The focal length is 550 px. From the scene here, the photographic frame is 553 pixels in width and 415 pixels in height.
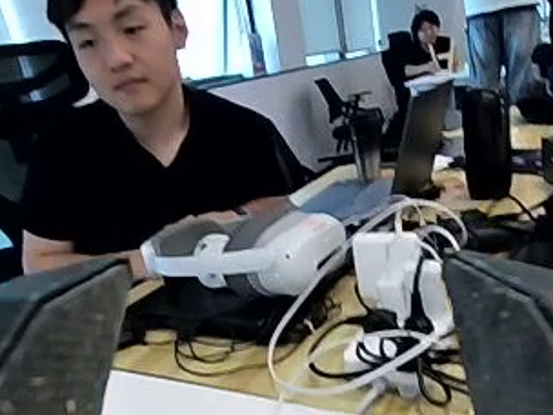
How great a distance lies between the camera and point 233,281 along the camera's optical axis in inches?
28.67

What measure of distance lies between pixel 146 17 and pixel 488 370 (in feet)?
2.732

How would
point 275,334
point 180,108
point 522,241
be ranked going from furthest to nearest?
point 180,108 → point 522,241 → point 275,334

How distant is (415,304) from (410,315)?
0.013m

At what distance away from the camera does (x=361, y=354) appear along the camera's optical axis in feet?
1.747

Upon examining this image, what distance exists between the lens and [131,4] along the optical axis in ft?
2.653

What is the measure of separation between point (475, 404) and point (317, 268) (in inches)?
24.05

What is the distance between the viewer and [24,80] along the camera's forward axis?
1.260m

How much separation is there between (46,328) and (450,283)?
0.215 feet

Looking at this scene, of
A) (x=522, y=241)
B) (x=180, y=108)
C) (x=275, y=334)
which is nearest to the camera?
(x=275, y=334)

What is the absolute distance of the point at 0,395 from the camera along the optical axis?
63mm

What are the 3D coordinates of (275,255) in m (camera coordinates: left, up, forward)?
(0.001, -0.060, 0.674)

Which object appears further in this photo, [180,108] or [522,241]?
[180,108]

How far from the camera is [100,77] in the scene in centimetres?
83.7

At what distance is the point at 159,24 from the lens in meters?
0.841

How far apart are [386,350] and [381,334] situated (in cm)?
1.7

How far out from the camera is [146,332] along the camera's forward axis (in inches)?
28.94

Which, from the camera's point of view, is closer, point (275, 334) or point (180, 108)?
point (275, 334)

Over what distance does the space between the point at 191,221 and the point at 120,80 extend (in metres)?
0.239

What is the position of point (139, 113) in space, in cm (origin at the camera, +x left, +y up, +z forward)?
(22.1, 15.0, 89.9)

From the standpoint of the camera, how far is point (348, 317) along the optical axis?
0.656 meters

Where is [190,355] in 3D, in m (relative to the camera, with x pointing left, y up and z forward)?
(0.104, -0.179, 0.658)
